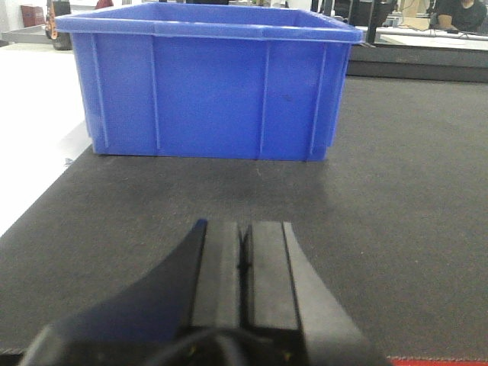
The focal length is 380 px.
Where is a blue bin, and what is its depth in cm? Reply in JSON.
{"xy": [181, 79], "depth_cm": 45.2}
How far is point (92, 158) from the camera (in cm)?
49.4
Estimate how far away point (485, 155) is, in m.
0.572
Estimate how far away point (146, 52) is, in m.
0.433
